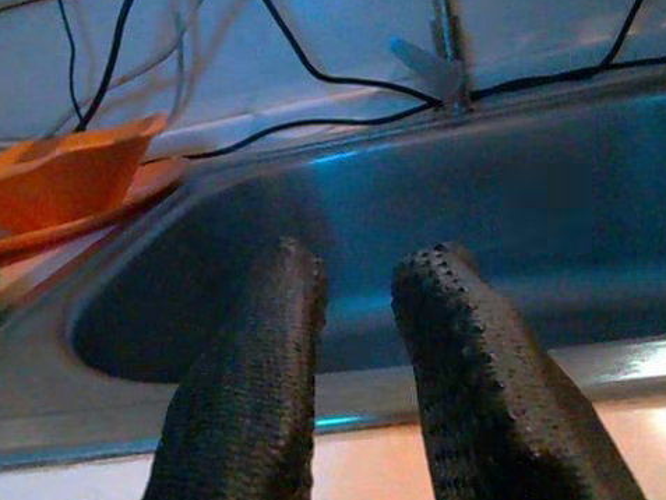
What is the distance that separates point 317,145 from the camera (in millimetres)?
527

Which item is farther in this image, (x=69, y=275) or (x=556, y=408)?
(x=69, y=275)

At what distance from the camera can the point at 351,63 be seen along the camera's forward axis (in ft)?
1.780

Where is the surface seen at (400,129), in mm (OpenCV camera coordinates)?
(62, -113, 511)

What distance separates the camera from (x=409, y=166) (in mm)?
490

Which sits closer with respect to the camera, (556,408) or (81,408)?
(556,408)

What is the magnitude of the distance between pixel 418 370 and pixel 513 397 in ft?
0.092

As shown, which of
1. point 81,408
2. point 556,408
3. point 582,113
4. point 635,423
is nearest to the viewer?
point 556,408

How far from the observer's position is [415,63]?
474mm

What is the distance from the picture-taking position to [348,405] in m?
0.145

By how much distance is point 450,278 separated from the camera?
8.5 centimetres

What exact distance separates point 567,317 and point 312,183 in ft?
0.814

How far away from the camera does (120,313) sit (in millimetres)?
306

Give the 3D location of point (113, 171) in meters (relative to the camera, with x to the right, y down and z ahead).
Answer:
(-0.159, -0.058, 0.396)

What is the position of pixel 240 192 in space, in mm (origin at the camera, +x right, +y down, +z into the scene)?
(-81, -51, 480)

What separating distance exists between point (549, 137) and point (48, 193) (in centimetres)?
39.6

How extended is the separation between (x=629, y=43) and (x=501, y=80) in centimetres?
11.9

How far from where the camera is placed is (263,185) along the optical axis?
489mm

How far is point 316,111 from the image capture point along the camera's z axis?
22.14 inches

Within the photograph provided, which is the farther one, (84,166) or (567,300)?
(567,300)

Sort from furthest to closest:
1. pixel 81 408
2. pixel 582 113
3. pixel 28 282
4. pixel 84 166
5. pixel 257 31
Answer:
pixel 257 31
pixel 582 113
pixel 84 166
pixel 28 282
pixel 81 408

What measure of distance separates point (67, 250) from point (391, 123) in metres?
0.319

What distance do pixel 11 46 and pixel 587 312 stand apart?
2.042ft
